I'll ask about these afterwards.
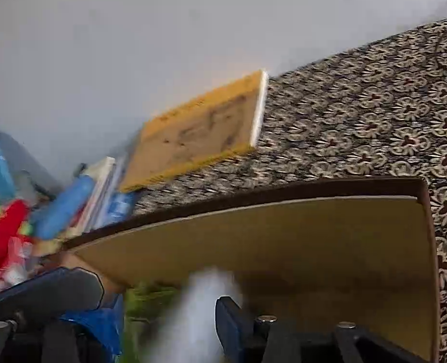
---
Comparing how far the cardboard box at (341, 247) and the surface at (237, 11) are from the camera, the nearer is the cardboard box at (341, 247).
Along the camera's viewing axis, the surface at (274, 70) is 21.6 in out.
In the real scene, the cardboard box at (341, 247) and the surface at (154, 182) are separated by 14.3 in, point to point.
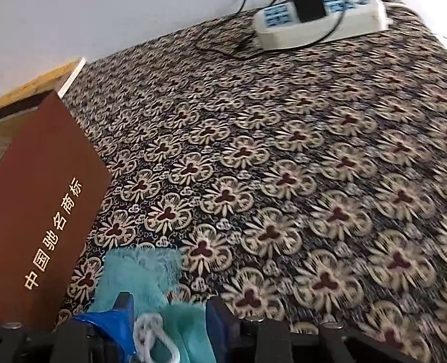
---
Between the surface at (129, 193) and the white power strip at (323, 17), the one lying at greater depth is the white power strip at (323, 17).
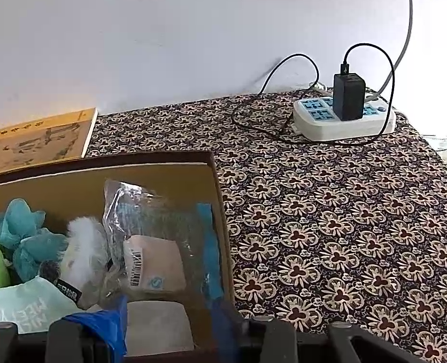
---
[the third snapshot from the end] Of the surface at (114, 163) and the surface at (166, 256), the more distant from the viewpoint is the surface at (114, 163).
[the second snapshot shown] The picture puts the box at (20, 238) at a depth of 8.7 in.
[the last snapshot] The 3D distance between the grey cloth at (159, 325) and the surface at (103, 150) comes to 15.6 in.
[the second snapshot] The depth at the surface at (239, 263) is 9.2 in.
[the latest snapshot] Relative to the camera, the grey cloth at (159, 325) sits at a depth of 9.2 in.
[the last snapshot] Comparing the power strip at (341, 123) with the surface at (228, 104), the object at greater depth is the surface at (228, 104).
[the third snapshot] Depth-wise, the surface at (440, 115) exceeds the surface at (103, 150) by 8.6 in.
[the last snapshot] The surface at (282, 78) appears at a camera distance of 27.5 in.
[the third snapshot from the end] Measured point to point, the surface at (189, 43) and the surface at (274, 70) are 5.5 in apart.
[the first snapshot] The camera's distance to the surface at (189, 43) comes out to 21.4 in.
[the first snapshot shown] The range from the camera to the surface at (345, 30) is 18.4 in.
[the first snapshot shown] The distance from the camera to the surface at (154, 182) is 21.0 in.
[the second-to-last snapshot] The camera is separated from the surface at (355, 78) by 13.2 in.
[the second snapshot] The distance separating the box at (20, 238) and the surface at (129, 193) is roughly 4.7 in.
